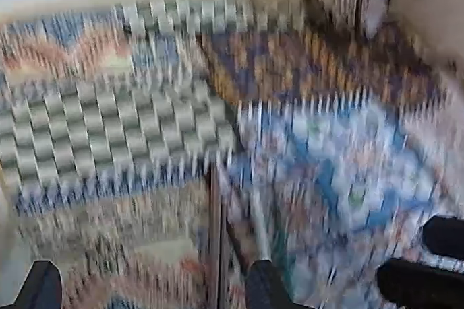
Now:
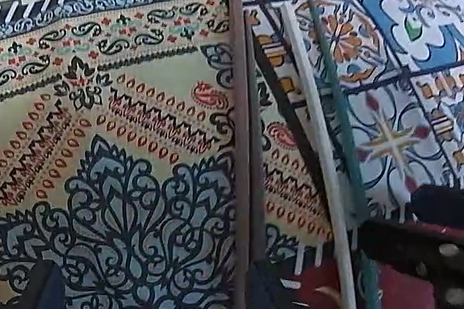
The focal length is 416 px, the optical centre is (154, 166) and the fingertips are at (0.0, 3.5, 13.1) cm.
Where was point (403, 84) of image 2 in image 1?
[340, 248]
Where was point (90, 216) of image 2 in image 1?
out of view
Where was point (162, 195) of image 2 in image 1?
out of view
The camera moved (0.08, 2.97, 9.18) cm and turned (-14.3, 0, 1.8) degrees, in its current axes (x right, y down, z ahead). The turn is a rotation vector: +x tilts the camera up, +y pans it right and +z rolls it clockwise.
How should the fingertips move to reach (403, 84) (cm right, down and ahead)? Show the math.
Match in image 1: (340, 248)
Lens distortion: too large to triangulate
Estimated depth ≈ 19.8 cm
Right of the camera ≈ 13.9 cm
Down from the camera ≈ -4.5 cm
From the fingertips = (right, down, depth) - fingertips = (13.9, -4.5, 19.8) - (0.0, 3.5, 13.1) = (13.9, -8.0, 6.7) cm
Between the fingers? no
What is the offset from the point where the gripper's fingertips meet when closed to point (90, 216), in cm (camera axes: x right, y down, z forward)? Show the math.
Match in image 1: out of view, so can't triangulate
Estimated depth ≈ 16.3 cm
Right of the camera = (x - centre x) · depth / focal length = (90 - 154) · 16.3 / 416 = -2.5 cm
Down from the camera = (y - centre y) · depth / focal length = (216 - 166) · 16.3 / 416 = 2.0 cm
From the fingertips = (right, down, depth) - fingertips = (-2.5, 2.0, 16.3) - (0.0, 3.5, 13.1) = (-2.5, -1.5, 3.2) cm
Between the fingers? no
